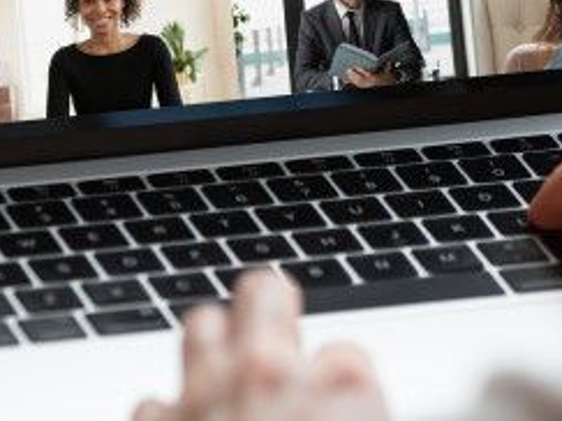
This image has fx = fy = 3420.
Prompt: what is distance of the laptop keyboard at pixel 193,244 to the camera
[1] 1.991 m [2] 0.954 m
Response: 2

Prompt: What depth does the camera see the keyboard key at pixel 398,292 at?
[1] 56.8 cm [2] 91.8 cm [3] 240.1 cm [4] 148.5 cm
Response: 2

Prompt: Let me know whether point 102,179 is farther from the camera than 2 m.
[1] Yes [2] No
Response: 2

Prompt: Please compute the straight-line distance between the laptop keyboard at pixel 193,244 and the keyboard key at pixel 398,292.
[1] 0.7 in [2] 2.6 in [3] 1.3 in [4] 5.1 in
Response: 2

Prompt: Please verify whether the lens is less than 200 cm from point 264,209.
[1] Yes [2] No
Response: 1

